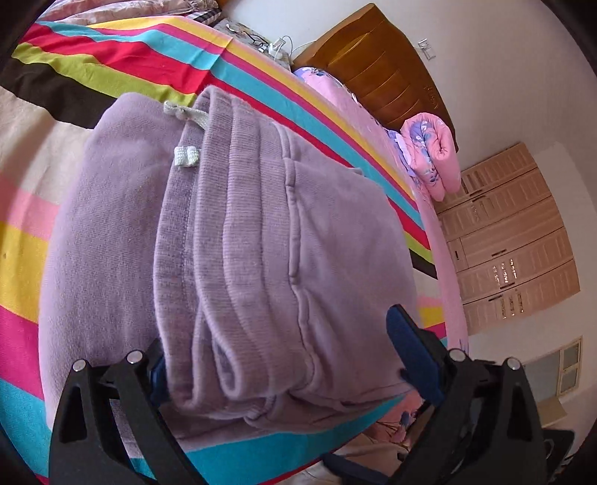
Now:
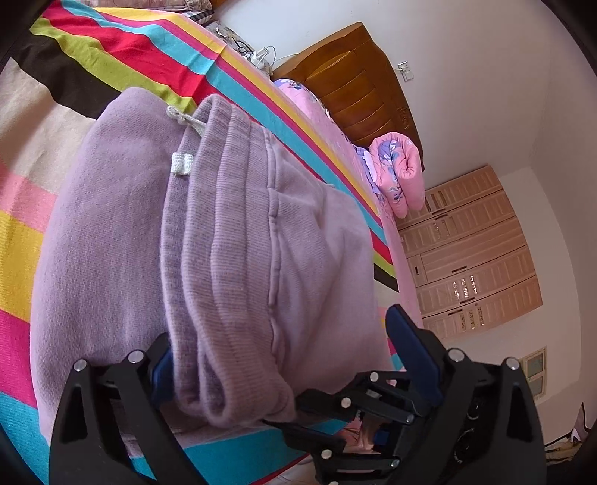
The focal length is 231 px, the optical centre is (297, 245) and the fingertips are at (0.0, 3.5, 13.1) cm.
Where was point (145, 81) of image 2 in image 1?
[145, 85]
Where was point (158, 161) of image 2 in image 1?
[155, 160]
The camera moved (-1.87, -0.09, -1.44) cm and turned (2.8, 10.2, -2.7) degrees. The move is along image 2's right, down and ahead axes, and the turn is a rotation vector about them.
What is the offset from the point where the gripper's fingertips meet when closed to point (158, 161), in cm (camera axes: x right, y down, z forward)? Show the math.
Match in image 1: (155, 160)
Lens distortion: too large to triangulate
Depth ≈ 11.3 cm
Right of the camera ≈ -8.3 cm
Down from the camera ≈ -5.0 cm
From the fingertips = (right, down, depth) − fingertips = (-8.3, -5.0, 11.3) − (0.0, 3.5, 13.1) = (-8.3, -8.5, -1.8) cm
Would the fingertips close on that exact spot? no
